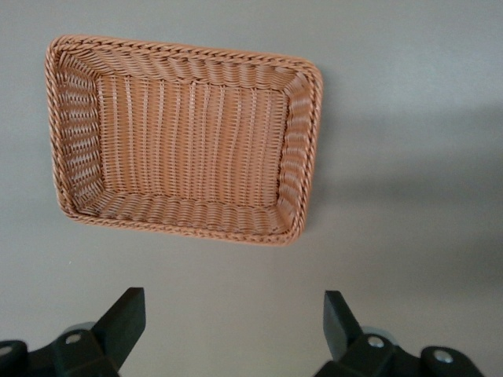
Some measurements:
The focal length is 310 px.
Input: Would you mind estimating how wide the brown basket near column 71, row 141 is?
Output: 24 centimeters
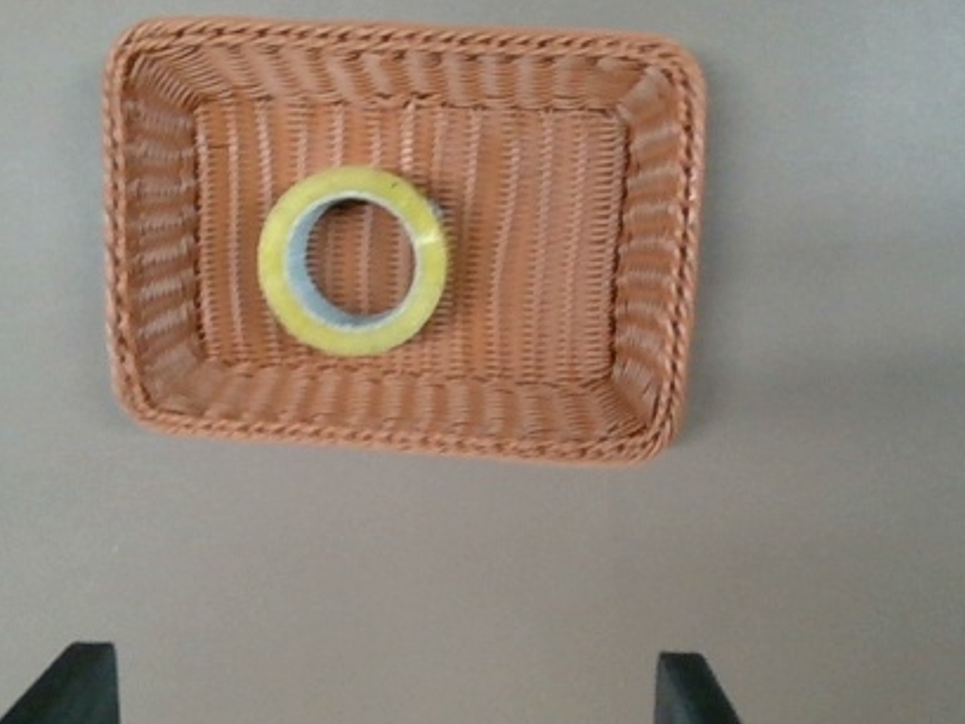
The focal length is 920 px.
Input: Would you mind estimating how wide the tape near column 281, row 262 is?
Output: 12 centimeters
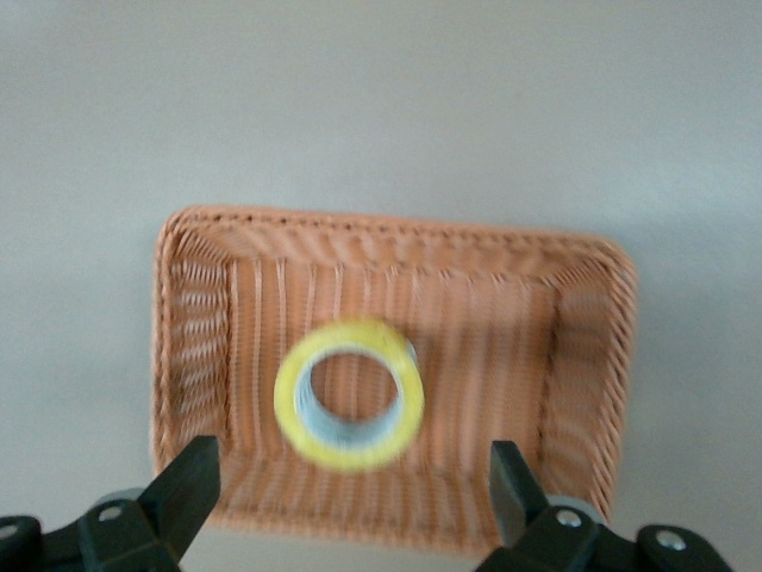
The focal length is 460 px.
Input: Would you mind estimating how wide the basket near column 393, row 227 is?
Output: 24 centimeters
